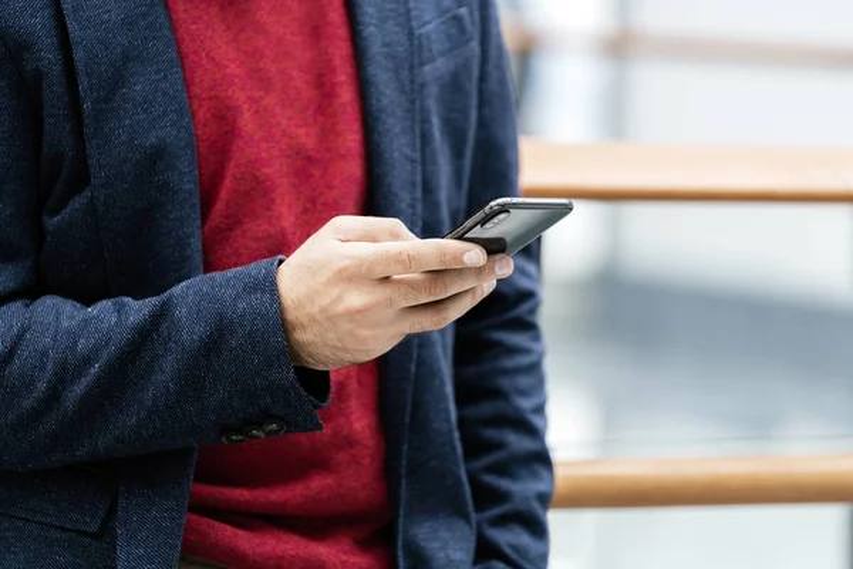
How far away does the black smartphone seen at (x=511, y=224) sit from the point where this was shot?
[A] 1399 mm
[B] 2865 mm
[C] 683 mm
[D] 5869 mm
A
